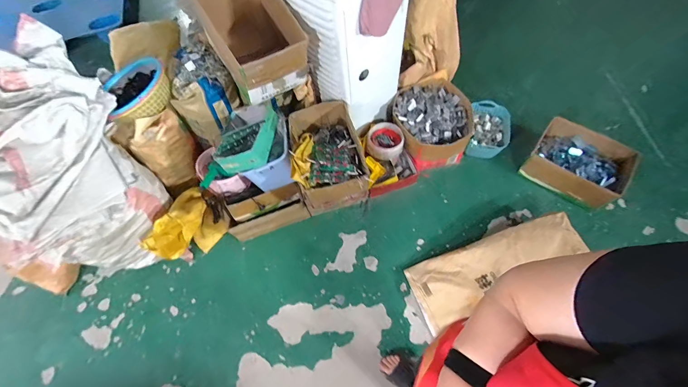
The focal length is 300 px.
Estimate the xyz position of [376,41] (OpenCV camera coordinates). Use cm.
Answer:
(12.9, -60.5, 118.4)

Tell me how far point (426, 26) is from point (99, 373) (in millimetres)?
2062

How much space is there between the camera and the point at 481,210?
1.460 meters

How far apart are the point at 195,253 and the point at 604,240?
6.306ft

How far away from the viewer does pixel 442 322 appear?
1.206 m

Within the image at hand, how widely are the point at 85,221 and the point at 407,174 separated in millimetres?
1305

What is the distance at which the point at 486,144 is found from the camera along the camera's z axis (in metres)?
1.461

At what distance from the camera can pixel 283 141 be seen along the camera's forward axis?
122.6cm

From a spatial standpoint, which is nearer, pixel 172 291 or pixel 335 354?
pixel 335 354

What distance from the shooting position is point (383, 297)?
1.299 metres

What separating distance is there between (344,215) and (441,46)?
0.890m

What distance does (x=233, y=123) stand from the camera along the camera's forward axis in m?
1.277

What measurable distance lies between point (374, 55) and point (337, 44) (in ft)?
0.933

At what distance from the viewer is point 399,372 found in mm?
1166

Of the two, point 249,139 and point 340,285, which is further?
point 340,285

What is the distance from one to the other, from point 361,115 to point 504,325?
4.256 ft

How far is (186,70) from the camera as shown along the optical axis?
1.192 meters

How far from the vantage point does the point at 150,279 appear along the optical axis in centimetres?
140.2

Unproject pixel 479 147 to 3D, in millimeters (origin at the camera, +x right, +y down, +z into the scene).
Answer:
(665, -224, 1460)

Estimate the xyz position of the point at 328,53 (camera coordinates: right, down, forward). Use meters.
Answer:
(-0.055, -0.510, 1.084)

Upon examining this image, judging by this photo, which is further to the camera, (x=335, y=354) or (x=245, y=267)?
(x=245, y=267)
